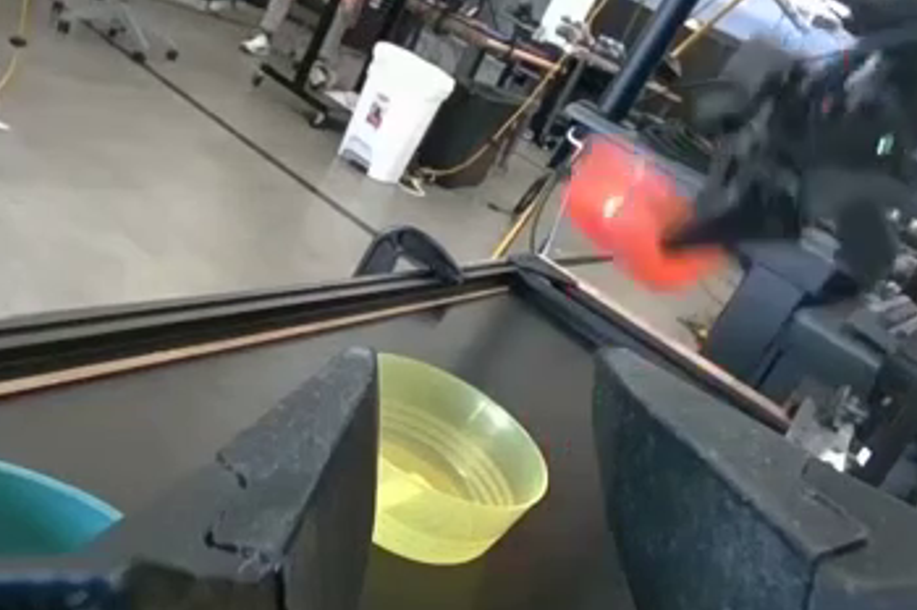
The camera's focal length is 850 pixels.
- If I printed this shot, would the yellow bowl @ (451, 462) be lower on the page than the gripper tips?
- Yes.
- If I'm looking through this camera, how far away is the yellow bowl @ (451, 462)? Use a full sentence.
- The yellow bowl sits 46.0 cm from the camera.
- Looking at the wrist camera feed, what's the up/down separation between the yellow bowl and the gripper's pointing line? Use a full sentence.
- In the eye-in-hand camera, the up/down gap between the gripper's aim and the yellow bowl is 21.6 cm down.
